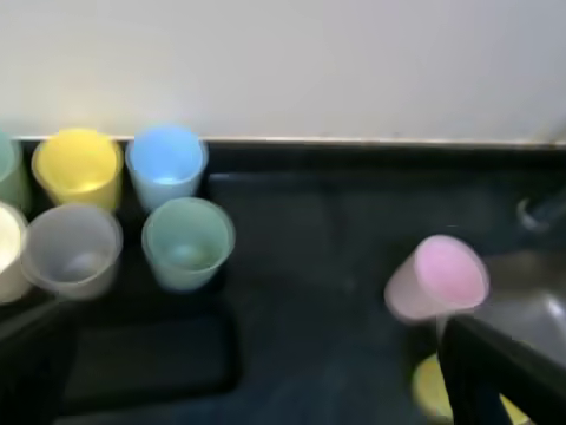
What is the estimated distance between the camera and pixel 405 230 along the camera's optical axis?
0.534m

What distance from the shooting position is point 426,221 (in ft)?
1.820

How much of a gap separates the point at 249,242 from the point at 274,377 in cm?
15.0

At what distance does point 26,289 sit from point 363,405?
0.344 metres

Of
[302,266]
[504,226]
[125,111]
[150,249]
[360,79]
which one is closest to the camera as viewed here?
[150,249]

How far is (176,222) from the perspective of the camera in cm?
34.8

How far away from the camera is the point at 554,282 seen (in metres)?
0.563

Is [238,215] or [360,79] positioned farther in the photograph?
[238,215]

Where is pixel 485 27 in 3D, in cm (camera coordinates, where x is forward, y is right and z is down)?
(39.8, 19.7, -18.1)

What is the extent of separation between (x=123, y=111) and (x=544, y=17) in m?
0.429

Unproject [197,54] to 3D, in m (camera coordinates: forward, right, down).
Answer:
(0.339, -0.078, -0.143)

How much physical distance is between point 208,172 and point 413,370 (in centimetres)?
31.9

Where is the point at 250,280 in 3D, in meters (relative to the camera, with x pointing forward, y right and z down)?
(0.426, -0.037, 0.076)

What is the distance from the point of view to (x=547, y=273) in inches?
22.40

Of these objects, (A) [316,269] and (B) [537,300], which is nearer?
(A) [316,269]

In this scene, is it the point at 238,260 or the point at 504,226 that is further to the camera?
the point at 504,226

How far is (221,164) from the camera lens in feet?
1.503

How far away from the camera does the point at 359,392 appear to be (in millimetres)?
396

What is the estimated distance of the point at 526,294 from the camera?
0.535 metres

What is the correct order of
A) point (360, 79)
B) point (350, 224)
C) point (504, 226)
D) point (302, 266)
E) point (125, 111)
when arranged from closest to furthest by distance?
point (125, 111) < point (360, 79) < point (302, 266) < point (350, 224) < point (504, 226)

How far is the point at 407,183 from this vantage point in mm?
581

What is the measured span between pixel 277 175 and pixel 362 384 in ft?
0.852

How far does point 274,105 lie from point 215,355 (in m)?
0.266
